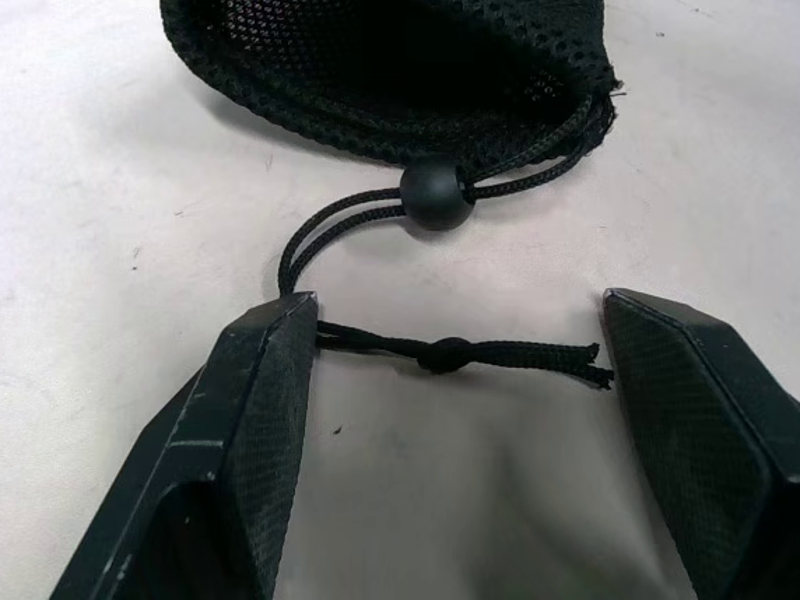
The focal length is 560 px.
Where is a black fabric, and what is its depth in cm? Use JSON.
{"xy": [337, 51], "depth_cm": 12.8}
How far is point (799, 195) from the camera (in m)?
0.119
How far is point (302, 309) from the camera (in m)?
0.097
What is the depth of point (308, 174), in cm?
13.0
